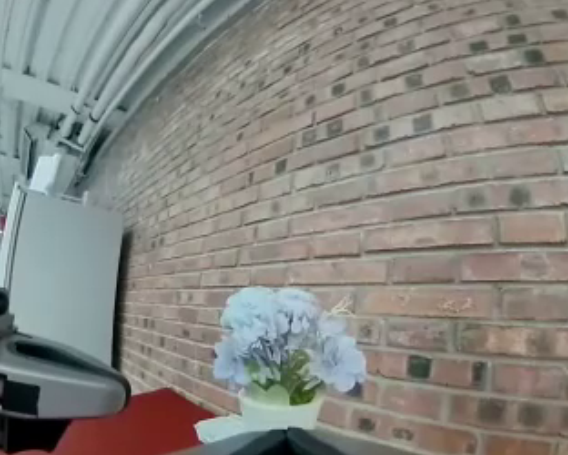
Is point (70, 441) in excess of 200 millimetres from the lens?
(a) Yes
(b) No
a

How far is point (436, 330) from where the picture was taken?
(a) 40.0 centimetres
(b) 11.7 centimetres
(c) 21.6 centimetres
a

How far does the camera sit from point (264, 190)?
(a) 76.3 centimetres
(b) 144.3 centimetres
a

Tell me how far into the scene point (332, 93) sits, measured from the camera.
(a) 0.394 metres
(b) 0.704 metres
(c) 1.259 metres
b

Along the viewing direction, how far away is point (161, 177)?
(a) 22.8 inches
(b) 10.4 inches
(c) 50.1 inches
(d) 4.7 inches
c

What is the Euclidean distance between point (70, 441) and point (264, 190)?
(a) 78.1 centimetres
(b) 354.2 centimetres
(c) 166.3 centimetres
a

